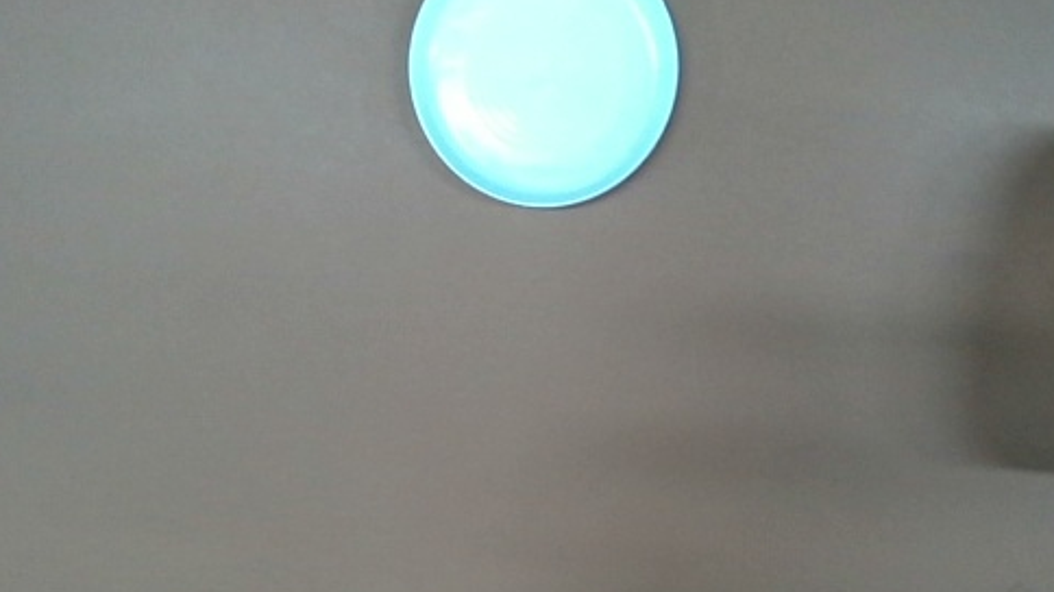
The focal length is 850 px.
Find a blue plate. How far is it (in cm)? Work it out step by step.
Position in the image: (543, 38)
Edges: (410, 66), (678, 66)
Apparent span = 678 - 410 = 268 px
Real span ≈ 18.5 cm
Distance from the camera = focal length × real span / apparent span = 850 × 18.5 / 268 = 58.7 cm
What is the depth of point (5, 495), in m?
0.673
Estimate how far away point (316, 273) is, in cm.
63.0
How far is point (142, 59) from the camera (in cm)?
59.8
